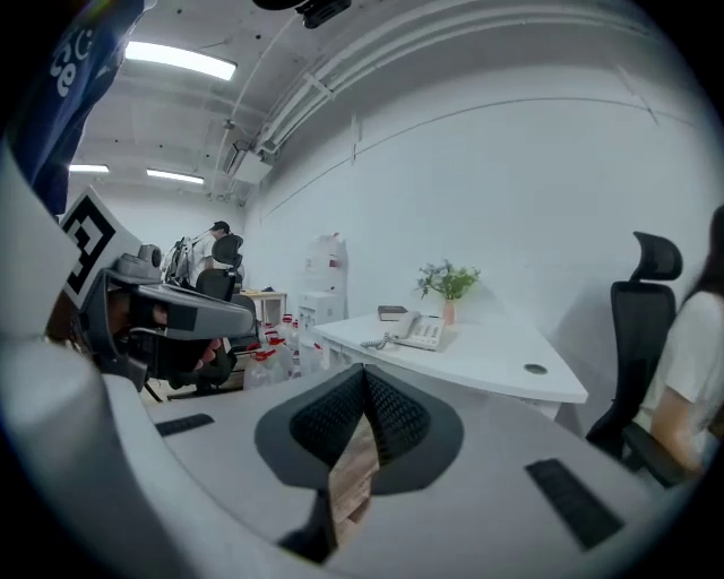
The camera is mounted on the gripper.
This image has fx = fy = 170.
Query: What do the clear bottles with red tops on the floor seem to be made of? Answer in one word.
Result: Plastic
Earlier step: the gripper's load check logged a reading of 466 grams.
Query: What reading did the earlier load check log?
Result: 466 grams
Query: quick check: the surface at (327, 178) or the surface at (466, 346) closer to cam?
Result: surface at (466, 346)
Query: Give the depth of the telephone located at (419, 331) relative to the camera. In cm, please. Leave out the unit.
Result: 57.0
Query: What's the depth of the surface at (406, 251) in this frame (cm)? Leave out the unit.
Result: 109.5
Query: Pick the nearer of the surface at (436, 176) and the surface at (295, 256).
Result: surface at (436, 176)
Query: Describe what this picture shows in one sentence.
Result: A fisheye view past a gripper shows a white office with a desk holding a corded phone and a vase of greenery, black office chairs, empty-looking plastic bottles on the floor and people in the room.
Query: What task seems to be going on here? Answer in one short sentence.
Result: A gripper is being held near an office desk, but the exact task isn't clear.
